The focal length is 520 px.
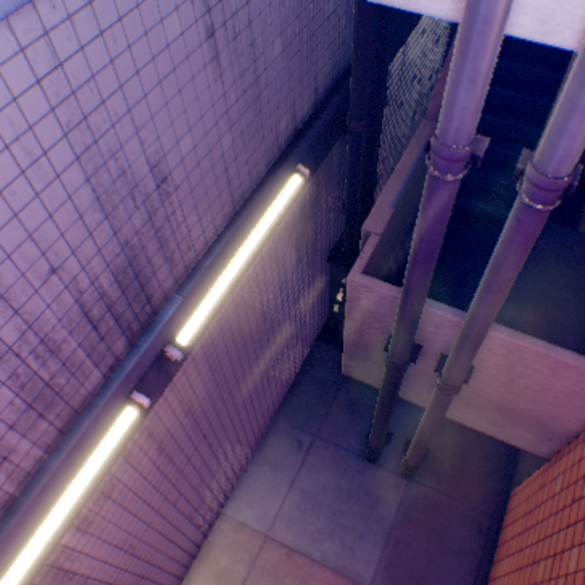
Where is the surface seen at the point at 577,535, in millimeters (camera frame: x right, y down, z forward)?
(2414, 2056, 4123)

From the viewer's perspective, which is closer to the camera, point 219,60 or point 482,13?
point 482,13

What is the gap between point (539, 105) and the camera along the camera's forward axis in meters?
6.72

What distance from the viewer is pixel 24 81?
2237mm

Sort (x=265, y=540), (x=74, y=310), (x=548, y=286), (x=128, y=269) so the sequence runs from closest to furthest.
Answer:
(x=74, y=310) < (x=128, y=269) < (x=548, y=286) < (x=265, y=540)

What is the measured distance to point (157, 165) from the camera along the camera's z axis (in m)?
3.20

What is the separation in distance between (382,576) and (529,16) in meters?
6.50

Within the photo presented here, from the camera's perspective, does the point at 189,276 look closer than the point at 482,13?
No

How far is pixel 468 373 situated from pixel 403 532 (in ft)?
10.5

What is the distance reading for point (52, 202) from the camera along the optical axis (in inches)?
102

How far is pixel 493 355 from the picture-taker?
4731mm

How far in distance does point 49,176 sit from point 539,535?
542 centimetres

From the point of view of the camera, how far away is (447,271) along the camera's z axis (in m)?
6.42

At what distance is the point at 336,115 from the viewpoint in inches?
222

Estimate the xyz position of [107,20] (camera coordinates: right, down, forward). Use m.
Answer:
(-0.85, -1.26, 2.49)

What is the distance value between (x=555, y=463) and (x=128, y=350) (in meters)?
4.68

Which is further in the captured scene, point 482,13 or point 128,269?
point 128,269

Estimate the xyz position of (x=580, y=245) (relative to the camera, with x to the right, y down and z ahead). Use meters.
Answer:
(3.83, -0.61, 6.55)

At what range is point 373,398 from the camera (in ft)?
26.1

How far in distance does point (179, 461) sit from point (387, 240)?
3.16 meters

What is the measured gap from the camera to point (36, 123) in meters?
2.35

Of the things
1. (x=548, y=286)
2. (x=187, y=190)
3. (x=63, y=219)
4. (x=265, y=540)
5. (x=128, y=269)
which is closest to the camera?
(x=63, y=219)

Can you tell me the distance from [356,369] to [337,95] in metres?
3.15
